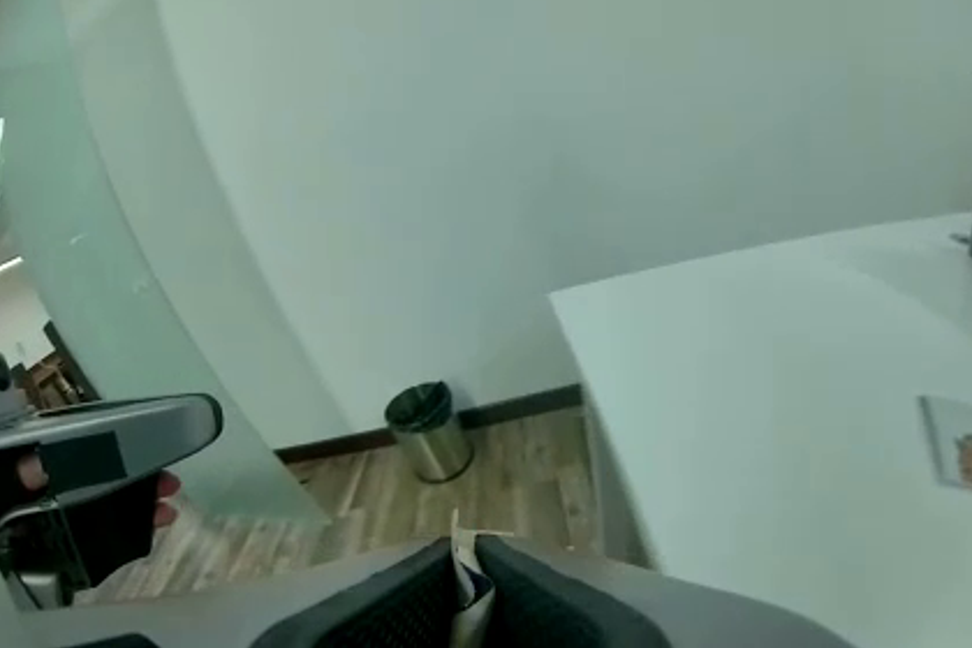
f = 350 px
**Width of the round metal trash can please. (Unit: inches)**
Approx. 9 inches.

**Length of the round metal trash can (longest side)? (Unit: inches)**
Approx. 14 inches.

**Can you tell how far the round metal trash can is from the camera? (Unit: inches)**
Approx. 44 inches.

